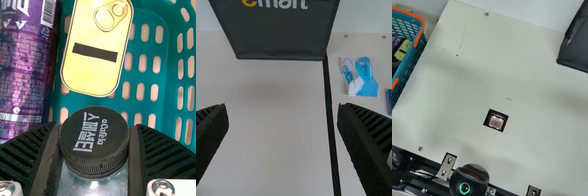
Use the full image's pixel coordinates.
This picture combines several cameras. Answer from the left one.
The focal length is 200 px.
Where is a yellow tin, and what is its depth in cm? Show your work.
Location: (97, 42)
Opposite edges: (67, 36), (125, 48)
Size in the image = √((125 - 67)² + (48 - 36)²) = 59 px
True size ≈ 5.3 cm
Depth = focal length × true size / size in the image = 200 × 5.3 / 59 = 18.0 cm
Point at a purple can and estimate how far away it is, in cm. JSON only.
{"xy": [24, 69], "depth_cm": 16.7}
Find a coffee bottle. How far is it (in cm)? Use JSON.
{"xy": [92, 193], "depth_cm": 10.7}
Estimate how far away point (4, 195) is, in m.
0.064
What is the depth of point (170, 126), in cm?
23.0
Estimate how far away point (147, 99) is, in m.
0.241
